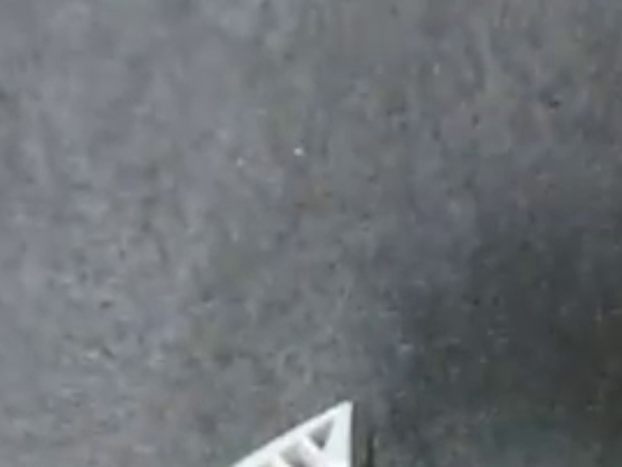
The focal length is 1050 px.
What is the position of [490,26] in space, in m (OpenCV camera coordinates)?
(0.019, -0.022, 0.113)

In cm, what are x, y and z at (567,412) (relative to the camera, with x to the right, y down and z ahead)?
(3.1, 2.2, 12.6)

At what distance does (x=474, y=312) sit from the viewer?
12.4 centimetres

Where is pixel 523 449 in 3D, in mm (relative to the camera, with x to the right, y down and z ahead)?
(26, 27, 129)

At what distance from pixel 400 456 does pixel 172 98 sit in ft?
0.168

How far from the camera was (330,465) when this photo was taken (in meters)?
0.110

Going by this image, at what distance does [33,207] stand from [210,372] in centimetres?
2.8

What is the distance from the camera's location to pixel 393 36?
4.53 inches

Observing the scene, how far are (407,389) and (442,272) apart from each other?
0.016m

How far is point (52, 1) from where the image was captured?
0.388ft

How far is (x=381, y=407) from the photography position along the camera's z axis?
0.423 ft

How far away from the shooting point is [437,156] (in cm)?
11.8

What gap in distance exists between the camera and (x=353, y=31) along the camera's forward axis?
0.115 m

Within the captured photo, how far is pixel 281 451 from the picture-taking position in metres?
0.112

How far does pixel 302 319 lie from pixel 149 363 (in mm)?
20

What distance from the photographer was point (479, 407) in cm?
12.8

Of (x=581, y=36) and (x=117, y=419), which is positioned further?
(x=117, y=419)

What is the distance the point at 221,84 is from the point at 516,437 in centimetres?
5.5

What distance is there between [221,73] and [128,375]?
0.039m
